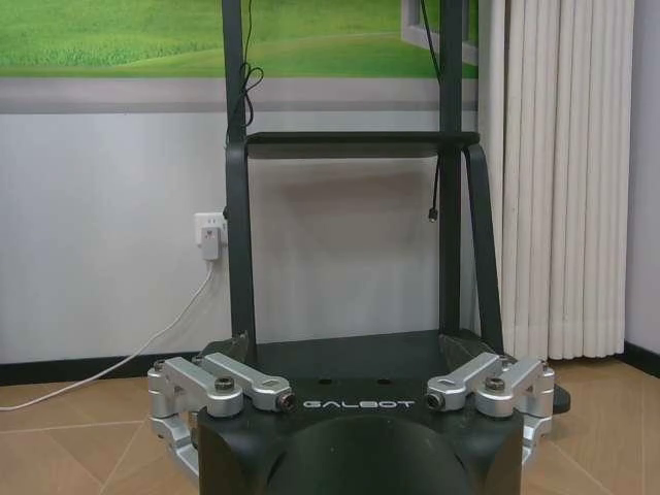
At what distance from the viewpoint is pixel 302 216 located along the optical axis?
1098mm

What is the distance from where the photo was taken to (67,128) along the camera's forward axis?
100.1cm

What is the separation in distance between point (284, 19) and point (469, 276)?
83.0cm

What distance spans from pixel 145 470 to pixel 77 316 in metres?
0.532

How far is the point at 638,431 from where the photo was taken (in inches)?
31.24

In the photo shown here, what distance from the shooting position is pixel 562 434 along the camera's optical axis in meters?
0.788

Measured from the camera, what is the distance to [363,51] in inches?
41.86

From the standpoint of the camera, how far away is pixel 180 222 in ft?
3.481

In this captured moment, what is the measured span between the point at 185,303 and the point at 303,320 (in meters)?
0.325

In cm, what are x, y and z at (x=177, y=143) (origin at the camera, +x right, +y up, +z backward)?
(-38.1, 27.4, -103.7)

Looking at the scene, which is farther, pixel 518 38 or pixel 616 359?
pixel 616 359

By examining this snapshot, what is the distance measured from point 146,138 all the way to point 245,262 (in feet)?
1.613

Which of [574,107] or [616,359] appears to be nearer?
[574,107]

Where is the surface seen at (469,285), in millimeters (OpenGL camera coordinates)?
(388, -95, -1084)

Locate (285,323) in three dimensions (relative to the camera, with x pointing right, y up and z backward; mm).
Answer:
(-113, -204, -1125)

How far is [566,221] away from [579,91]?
32.4 centimetres

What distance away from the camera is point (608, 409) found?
0.873 meters

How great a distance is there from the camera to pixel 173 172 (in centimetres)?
104.4

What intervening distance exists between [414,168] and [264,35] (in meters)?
0.525

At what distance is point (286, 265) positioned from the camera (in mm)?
1109
